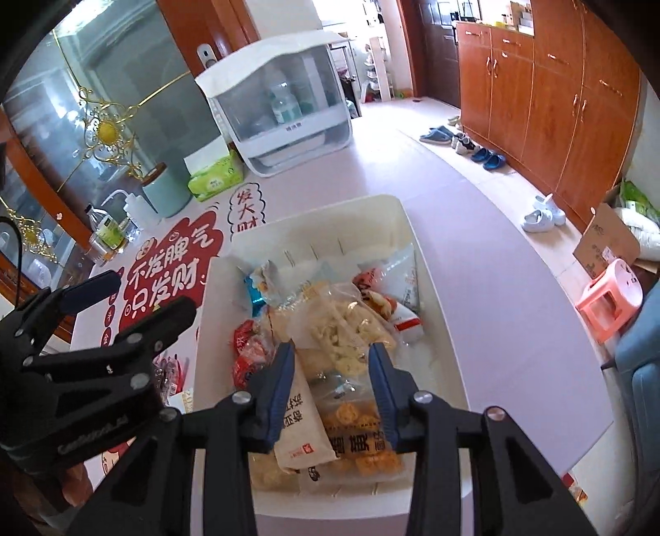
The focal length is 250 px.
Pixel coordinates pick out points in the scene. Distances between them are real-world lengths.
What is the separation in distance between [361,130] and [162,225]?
0.59 m

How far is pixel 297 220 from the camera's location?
29.9cm

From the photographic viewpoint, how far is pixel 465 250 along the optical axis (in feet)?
1.02

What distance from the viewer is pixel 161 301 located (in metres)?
0.41

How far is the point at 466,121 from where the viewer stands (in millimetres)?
1503

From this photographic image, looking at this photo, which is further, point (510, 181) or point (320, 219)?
point (510, 181)

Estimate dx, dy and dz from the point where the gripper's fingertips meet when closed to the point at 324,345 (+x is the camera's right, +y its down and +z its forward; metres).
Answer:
(-0.007, 0.021, 0.105)

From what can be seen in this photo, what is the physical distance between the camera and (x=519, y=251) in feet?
0.94

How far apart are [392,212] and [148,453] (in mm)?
307

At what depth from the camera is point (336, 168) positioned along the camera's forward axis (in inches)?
18.86

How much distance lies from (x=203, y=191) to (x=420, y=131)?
1986 millimetres

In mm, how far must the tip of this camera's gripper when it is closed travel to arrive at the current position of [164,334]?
86

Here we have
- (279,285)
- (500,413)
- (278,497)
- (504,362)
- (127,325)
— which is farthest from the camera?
(127,325)

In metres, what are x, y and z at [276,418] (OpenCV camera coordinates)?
(-0.020, 0.049, 0.081)

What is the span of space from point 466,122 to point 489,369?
6.950 feet

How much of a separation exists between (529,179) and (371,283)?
1.79m

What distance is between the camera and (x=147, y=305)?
415 mm

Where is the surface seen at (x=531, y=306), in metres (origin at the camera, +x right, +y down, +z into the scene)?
(0.254, 0.029, 0.245)

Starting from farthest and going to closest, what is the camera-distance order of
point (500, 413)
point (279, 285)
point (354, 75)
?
point (354, 75)
point (279, 285)
point (500, 413)

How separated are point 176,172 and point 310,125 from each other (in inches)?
15.40

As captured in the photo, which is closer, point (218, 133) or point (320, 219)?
point (320, 219)

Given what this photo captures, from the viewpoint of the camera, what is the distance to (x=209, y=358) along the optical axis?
0.24 m

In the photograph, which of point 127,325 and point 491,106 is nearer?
point 127,325

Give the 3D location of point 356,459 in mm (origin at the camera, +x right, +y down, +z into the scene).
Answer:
(22, 150, 177)

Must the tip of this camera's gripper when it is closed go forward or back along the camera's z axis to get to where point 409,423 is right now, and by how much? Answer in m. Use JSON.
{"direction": "back", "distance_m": 0.059}

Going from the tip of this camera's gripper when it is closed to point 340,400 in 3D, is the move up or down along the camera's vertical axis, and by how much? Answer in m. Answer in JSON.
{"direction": "down", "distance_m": 0.073}

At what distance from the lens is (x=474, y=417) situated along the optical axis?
2.64 inches
